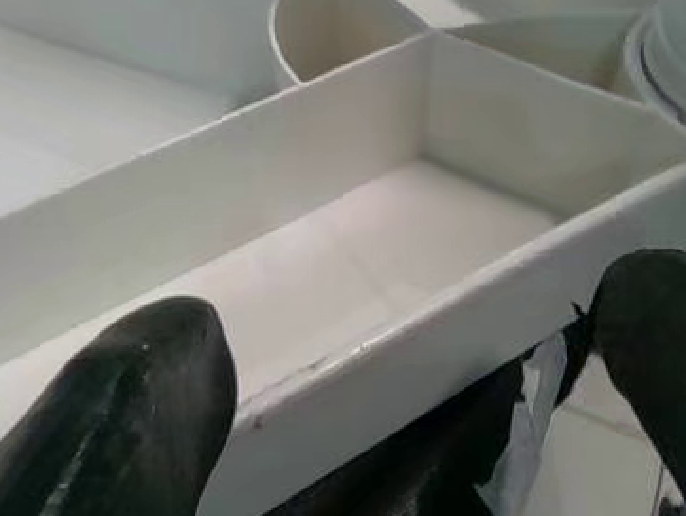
<question>Report the depth value at pixel (36,454).</question>
<answer>Looks like 6.3 centimeters.</answer>
<question>what depth is pixel (467,465) at</question>
<answer>Roughly 13.9 centimeters from the viewpoint.</answer>
<question>how far between pixel (328,473) and pixel (379,463)</question>
<answer>My estimate is 1.1 centimeters.</answer>
